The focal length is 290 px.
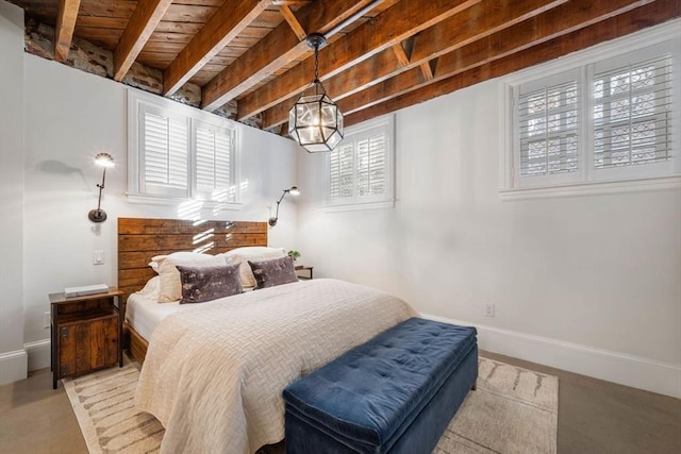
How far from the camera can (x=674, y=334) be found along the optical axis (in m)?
2.22

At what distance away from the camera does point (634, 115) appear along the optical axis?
7.75 feet

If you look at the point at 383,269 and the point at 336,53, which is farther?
the point at 383,269

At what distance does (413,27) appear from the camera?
221 cm

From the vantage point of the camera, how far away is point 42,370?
254cm

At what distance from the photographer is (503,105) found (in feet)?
9.67

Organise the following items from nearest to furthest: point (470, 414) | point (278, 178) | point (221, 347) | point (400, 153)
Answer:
1. point (221, 347)
2. point (470, 414)
3. point (400, 153)
4. point (278, 178)

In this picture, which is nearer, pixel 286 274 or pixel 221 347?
pixel 221 347

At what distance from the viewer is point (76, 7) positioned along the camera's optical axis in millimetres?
2021

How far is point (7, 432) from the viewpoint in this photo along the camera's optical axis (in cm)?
179

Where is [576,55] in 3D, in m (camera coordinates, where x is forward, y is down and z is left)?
(2.60, -1.51, -2.07)

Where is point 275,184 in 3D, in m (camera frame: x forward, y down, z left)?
(4.56, -0.66, 1.01)

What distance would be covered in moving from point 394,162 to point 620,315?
8.58ft

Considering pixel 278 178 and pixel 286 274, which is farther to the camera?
pixel 278 178

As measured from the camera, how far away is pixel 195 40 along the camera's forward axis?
2695 mm

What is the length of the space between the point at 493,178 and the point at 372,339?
6.85 feet

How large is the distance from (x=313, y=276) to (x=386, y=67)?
3101 mm

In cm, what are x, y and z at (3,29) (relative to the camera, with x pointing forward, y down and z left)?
(235, -158, 269)

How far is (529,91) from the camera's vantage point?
112 inches

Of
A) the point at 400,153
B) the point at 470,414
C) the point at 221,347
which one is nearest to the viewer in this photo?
the point at 221,347

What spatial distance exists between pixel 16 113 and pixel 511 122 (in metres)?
4.38

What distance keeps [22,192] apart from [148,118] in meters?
1.29

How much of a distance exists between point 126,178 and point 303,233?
2504 millimetres
